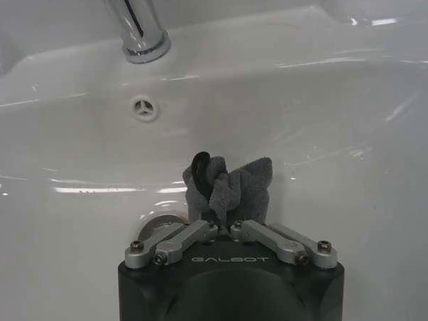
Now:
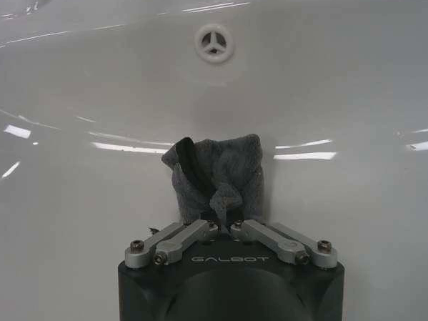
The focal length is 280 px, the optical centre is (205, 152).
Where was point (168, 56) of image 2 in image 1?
[111, 117]
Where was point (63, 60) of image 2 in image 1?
[24, 123]
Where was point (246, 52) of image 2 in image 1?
[168, 113]
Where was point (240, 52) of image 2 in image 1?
[164, 113]
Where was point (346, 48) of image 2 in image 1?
[236, 108]
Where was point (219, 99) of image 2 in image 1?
[154, 146]
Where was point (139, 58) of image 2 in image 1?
[88, 119]
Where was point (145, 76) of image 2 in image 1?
[94, 132]
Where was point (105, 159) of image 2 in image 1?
[66, 200]
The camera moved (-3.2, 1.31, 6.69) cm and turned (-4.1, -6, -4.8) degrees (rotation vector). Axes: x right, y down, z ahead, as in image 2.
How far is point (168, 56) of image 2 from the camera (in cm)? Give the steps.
Same point in image 1: (111, 117)
Lens distortion: small
With the camera's turn undone = (111, 117) rotated by (4.1, 6, 4.8) degrees = (146, 91)
Parallax in y = 91 - 56 = 35 px
Pixels from centre = 91 - 152 = -61 px
Depth = (focal length * move down - pixels from centre * move ahead) / parallax = (280 * 1.31 - (-61) * 6.69) / 35 = (366.8 - (-408.09)) / 35 = 774.89 / 35 = 22.1 cm
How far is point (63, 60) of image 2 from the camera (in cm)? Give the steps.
Same point in image 1: (24, 123)
Lens distortion: small
With the camera's turn undone = (24, 123) rotated by (4.1, 6, 4.8) degrees = (65, 92)
Parallax in y = 92 - 60 = 32 px
Pixels from centre = 92 - 152 = -60 px
Depth = (focal length * move down - pixels from centre * move ahead) / parallax = (280 * 1.31 - (-60) * 6.69) / 32 = (366.8 - (-401.4)) / 32 = 768.2 / 32 = 24.0 cm
